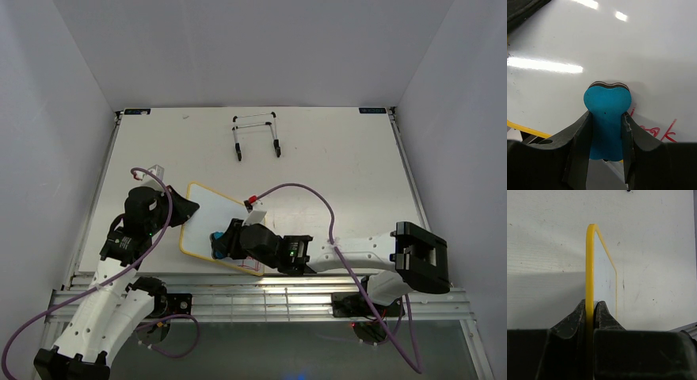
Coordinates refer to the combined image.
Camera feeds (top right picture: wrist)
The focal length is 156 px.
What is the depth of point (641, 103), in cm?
14.6
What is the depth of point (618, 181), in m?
0.33
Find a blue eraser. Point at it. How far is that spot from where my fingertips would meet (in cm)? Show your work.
Where the fingertips would meet: at (607, 114), depth: about 14.9 cm
Blue eraser: at (607, 98), depth: about 12.5 cm
Ahead = object depth - fingertip depth = 12.5 - 14.9 = -2.4 cm
Right of the fingertips: about 0.1 cm
Down from the fingertips: about -1.5 cm
Distance = sqrt(ahead^2 + right^2 + down^2) = sqrt((-2.4)^2 + 0.1^2 + (-1.5)^2) = 2.8 cm
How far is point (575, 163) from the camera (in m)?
0.09
